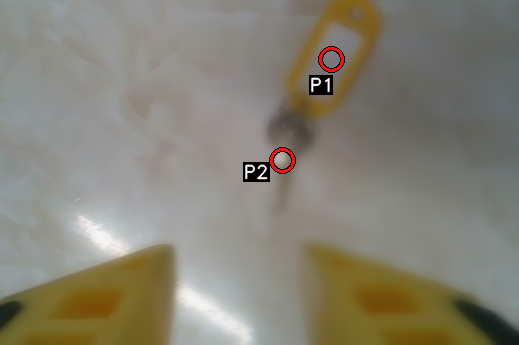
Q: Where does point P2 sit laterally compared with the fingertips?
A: 0.7 inches right
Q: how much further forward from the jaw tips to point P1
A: around 2.9 inches
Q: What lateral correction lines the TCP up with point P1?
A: 1.4 inches right
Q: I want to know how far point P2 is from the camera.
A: around 6.0 inches
